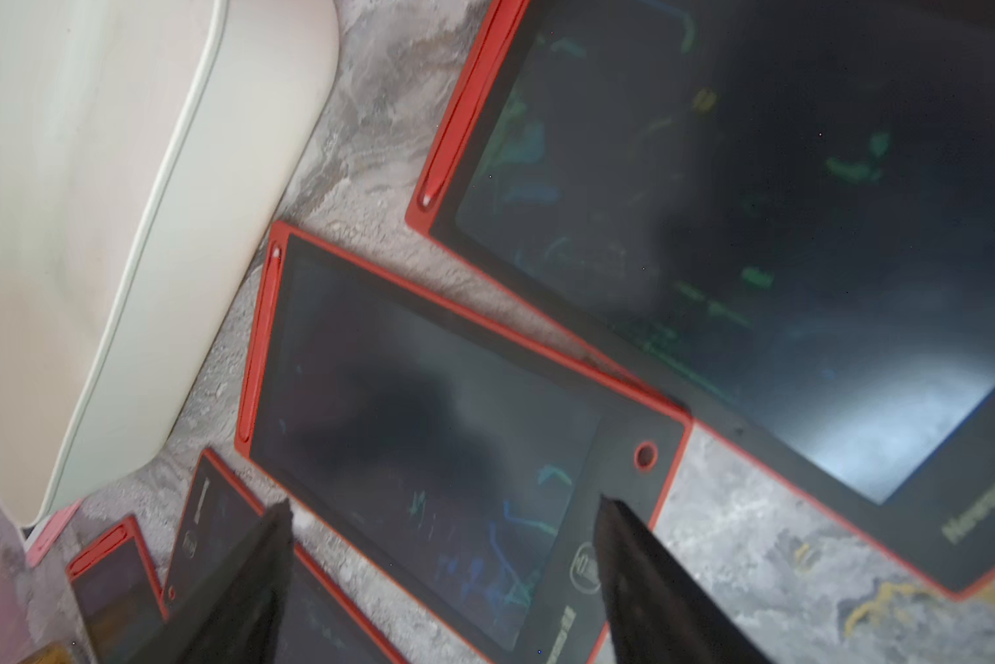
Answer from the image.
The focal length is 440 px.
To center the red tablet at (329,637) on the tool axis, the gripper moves 66 millimetres left and 201 millimetres down.
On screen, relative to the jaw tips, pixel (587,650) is lower.
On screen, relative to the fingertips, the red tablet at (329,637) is lower.
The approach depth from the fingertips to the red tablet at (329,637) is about 79 millimetres.
